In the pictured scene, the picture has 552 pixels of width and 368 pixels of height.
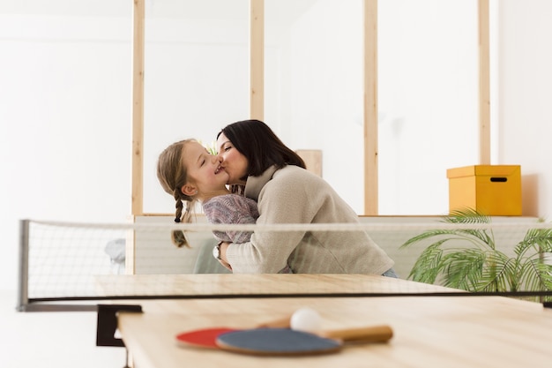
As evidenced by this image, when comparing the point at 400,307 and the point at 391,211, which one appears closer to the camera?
the point at 400,307

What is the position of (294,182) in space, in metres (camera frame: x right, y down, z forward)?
(0.06, -0.01, 2.51)

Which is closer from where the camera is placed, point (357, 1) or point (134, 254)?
point (134, 254)

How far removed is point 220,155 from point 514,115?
346 centimetres

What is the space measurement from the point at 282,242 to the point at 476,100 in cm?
385

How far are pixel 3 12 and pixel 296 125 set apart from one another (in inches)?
156

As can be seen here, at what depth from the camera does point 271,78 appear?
9125 mm

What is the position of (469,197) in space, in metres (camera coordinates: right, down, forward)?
(1.36, 0.09, 5.30)

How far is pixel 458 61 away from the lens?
238 inches

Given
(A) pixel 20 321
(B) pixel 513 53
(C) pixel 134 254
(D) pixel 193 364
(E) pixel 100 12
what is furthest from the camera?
(E) pixel 100 12

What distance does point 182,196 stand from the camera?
2848 mm

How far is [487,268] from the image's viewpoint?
460cm

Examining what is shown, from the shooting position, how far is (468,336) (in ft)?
3.56

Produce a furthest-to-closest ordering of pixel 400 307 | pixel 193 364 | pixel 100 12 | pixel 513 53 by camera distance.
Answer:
pixel 100 12, pixel 513 53, pixel 400 307, pixel 193 364

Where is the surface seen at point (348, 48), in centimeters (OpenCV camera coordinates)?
(77, -143, 796)

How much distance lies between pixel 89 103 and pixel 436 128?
203 inches

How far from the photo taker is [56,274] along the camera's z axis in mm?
8203

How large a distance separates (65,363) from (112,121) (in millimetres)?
5253

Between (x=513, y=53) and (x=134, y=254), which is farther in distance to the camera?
(x=513, y=53)

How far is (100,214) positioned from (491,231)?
5.81 meters

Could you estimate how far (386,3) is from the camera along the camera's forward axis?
7160 mm

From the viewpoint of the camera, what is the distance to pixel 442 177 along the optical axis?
6.08 m

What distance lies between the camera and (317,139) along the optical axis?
8.66 m
